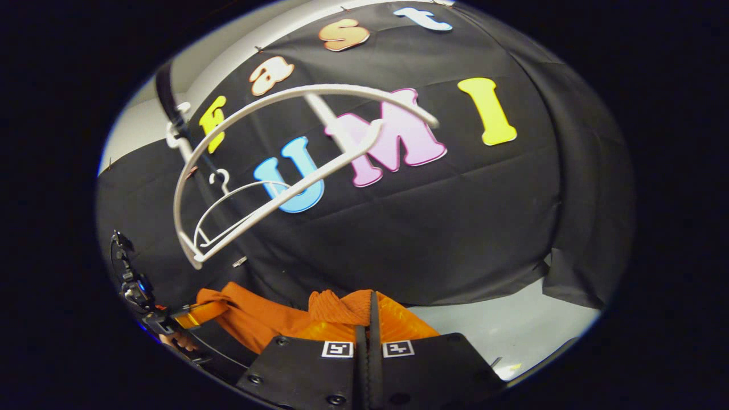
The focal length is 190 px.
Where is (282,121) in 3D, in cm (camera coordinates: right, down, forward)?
(-33.7, -40.8, 60.1)

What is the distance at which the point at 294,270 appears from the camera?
0.963 meters

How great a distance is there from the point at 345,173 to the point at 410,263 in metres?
0.530

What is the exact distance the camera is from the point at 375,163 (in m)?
0.622

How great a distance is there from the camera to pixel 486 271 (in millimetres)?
761

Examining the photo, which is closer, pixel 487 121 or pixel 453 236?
pixel 487 121

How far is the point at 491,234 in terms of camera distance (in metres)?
0.658

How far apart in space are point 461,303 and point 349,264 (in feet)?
2.701

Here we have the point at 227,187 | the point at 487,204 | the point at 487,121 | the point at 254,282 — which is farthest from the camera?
the point at 254,282

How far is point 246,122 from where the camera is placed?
2.011 feet

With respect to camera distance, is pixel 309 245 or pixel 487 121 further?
pixel 309 245

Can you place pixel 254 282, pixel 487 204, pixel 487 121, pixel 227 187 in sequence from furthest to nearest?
1. pixel 254 282
2. pixel 227 187
3. pixel 487 204
4. pixel 487 121

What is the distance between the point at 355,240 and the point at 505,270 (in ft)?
2.838

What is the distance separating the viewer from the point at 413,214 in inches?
26.64

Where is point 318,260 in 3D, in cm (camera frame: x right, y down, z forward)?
(-23.8, 28.9, 86.0)

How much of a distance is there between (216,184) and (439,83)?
1195 millimetres

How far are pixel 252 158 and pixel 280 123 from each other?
0.233 metres

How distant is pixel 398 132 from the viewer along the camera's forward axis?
0.563 m

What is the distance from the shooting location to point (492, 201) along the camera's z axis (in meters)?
0.595

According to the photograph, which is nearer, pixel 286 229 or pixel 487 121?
pixel 487 121

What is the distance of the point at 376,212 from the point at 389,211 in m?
0.051

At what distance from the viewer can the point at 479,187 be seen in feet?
1.908

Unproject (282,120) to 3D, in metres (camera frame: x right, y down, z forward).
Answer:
(-0.337, -0.410, 0.600)
